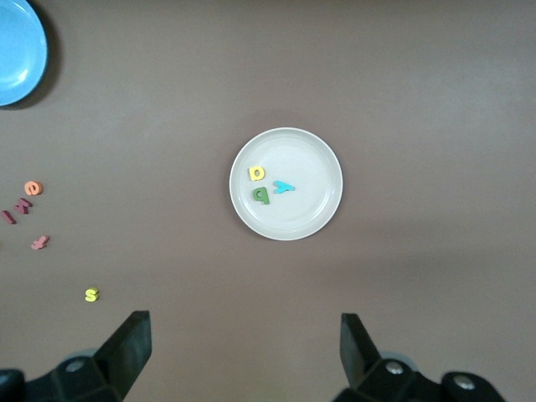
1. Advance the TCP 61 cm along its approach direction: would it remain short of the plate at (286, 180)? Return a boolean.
false
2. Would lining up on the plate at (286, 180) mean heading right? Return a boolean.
true
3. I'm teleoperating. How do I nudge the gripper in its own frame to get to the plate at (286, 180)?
4.3 cm to the right, 5.0 cm up, 43.1 cm forward
